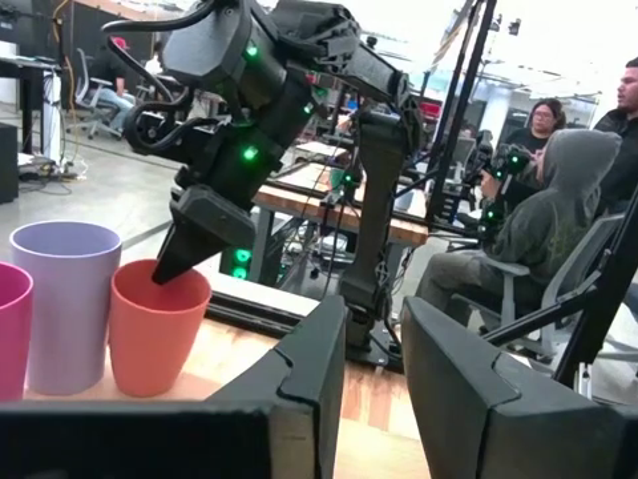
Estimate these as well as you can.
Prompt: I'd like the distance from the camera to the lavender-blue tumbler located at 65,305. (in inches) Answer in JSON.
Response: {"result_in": 13.0}

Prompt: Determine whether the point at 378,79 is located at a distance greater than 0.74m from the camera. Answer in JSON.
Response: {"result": false}

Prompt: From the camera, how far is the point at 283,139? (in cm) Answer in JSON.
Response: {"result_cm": 35.0}

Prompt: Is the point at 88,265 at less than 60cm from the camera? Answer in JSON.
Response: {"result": true}

